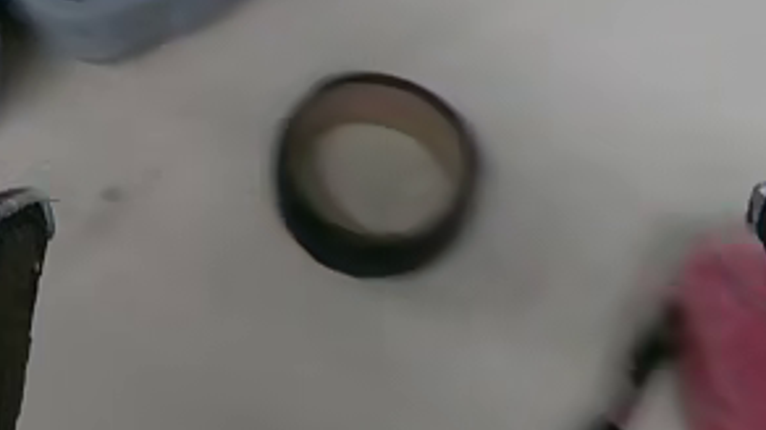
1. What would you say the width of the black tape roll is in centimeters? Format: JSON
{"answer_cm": 4.1}
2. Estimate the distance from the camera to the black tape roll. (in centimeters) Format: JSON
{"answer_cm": 22.4}
